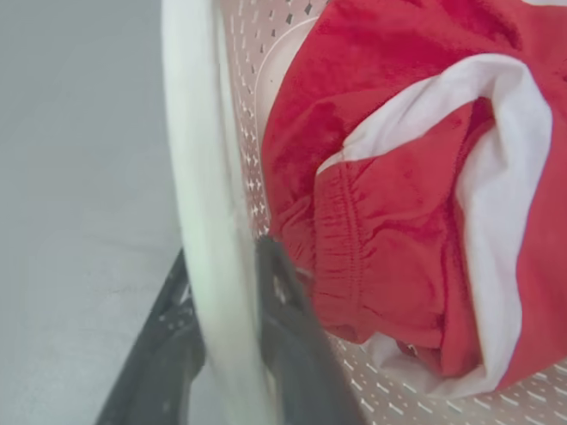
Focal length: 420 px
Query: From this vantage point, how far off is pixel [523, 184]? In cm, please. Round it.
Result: Its depth is about 20 cm.
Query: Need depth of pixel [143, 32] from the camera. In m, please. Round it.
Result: Close to 0.26 m.
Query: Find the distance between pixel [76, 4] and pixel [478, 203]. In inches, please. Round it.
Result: It comes to 10 in.
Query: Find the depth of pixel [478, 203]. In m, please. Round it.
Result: Roughly 0.20 m from the viewpoint.
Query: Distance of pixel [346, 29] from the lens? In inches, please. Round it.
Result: Approximately 9 in.
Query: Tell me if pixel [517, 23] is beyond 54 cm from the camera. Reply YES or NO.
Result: NO
